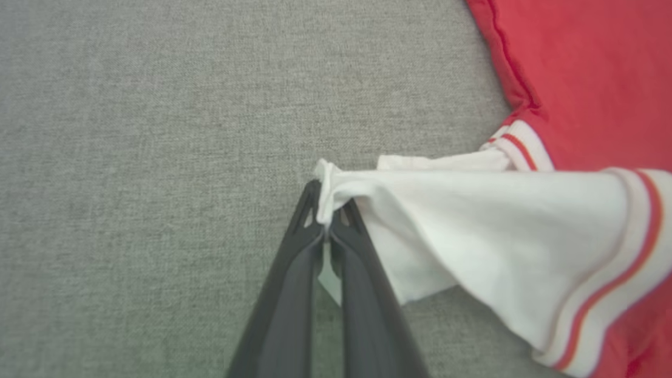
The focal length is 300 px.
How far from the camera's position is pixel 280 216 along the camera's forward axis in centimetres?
10.6

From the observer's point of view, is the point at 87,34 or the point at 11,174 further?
the point at 87,34

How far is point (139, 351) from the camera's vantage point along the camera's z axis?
0.291 feet

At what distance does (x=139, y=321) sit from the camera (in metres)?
0.091

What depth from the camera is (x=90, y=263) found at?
0.095 m

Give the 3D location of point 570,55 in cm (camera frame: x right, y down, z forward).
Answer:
(11.3, -6.4, 14.2)

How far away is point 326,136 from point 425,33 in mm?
78

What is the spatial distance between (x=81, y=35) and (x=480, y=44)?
19.9cm

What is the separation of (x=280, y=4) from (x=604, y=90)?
0.160 m

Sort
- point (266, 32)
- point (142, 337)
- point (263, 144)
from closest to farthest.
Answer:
point (142, 337), point (263, 144), point (266, 32)

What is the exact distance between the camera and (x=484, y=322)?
3.98 inches

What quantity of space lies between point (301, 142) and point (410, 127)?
0.045 metres

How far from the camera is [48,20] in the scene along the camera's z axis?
13.5 cm

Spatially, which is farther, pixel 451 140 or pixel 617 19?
pixel 617 19

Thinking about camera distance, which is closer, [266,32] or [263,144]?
[263,144]

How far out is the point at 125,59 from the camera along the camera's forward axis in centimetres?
12.6

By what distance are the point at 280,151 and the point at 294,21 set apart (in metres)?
0.074

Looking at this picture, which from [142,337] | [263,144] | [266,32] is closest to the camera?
[142,337]

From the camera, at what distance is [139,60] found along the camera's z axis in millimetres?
127

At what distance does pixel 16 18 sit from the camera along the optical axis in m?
0.136

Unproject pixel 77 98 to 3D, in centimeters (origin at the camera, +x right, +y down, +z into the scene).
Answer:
(-11.3, -3.9, 11.7)

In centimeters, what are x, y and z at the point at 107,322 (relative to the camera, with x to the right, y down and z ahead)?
(-7.3, 4.3, 9.0)

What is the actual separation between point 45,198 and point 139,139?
0.130 ft
